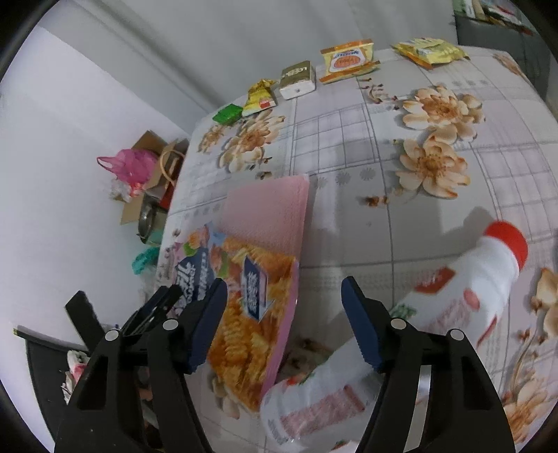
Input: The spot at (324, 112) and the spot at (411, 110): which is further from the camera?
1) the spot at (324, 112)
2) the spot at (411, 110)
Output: 1) the spot at (324, 112)
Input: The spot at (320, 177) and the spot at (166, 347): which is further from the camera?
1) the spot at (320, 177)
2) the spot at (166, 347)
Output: 1) the spot at (320, 177)
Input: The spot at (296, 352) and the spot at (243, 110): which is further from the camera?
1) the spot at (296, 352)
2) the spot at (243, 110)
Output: 2) the spot at (243, 110)
